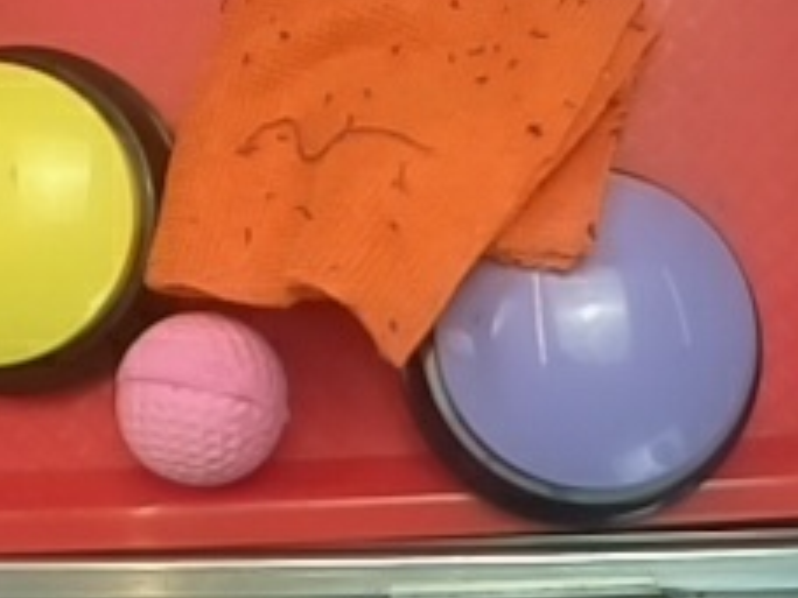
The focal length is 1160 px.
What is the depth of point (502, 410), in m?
0.26
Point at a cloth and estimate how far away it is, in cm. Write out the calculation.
Position in the image: (383, 131)
Opposite edges: (206, 77), (600, 202)
Span in the image = √((600 - 206)² + (202 - 77)²) = 413 px
Actual span ≈ 9.8 cm
Depth = focal length · actual span / span in the image = 1160 · 9.8 / 413 = 27.5 cm
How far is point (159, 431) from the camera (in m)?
0.27
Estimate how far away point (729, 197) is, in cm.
29.7
